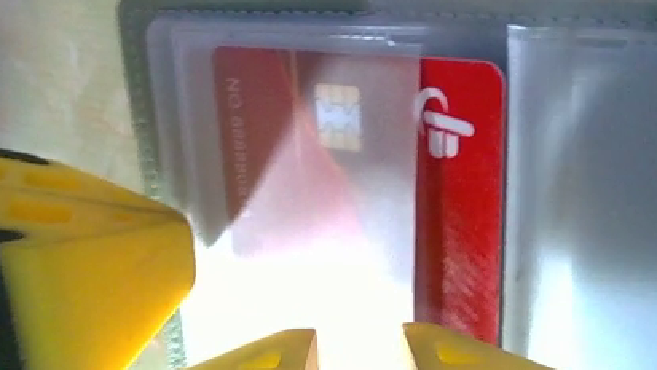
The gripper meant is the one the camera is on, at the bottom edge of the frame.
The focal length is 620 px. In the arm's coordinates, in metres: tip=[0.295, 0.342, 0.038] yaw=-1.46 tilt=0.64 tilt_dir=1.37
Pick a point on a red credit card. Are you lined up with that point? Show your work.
Red credit card: at (322, 166)
Where the gripper would land if it went straight down: (413, 306)
Error right in the image ~ -0.017 m
Error up in the image ~ 0.023 m
Image right, in the arm's axes = (cos(yaw), sin(yaw)) = (cos(-1.46), sin(-1.46)) = (0.111, -0.994)
Image up, in the arm's axes = (-sin(yaw), cos(yaw)) = (0.994, 0.111)
Move = error right * image right + error up * image up = -0.017 * (0.111, -0.994) + 0.023 * (0.994, 0.111) = (0.021, 0.019) m
Goal = tip + move = (0.295, 0.342) + (0.021, 0.019) = (0.316, 0.361) m
Length of the move = sqrt(0.021**2 + 0.019**2) = 0.028 m
Lined up (within 0.02 m)? 0.028 >= 0.02, so no
